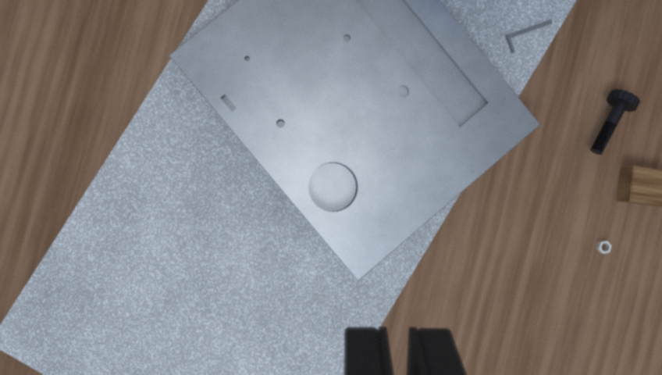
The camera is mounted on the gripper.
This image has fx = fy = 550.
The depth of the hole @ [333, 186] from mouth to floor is 1.4 cm.
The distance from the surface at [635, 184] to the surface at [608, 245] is 5.4 cm.
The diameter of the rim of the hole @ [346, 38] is 0.6 cm.
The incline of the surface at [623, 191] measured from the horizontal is 90°.
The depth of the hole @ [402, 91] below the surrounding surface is 0.3 cm.
